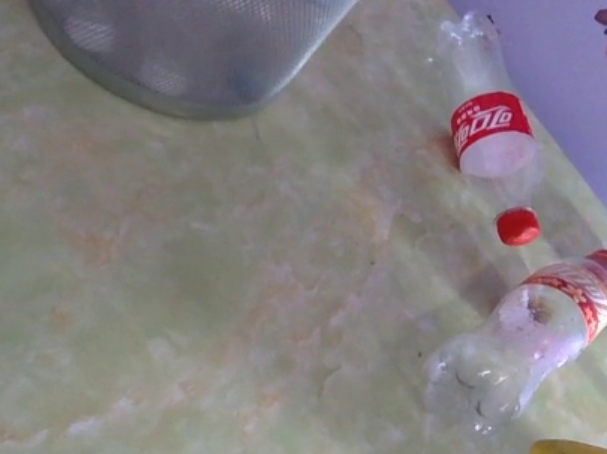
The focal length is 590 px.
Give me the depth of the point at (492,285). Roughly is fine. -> roughly 0.49 m
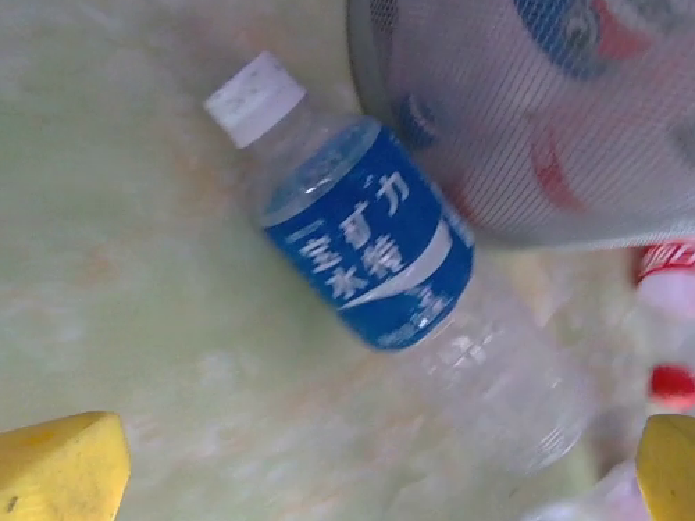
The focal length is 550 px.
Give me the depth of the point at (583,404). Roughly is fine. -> roughly 0.35 m
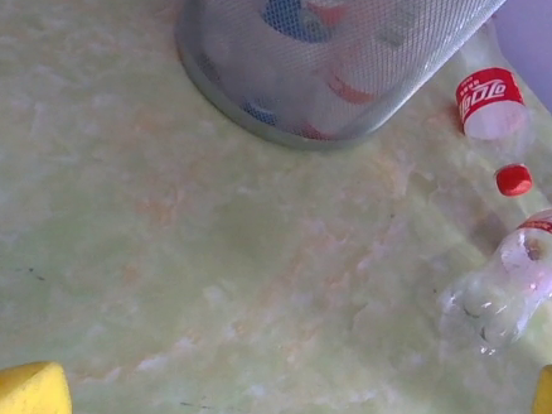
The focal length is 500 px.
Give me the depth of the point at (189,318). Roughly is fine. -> roughly 0.32 m
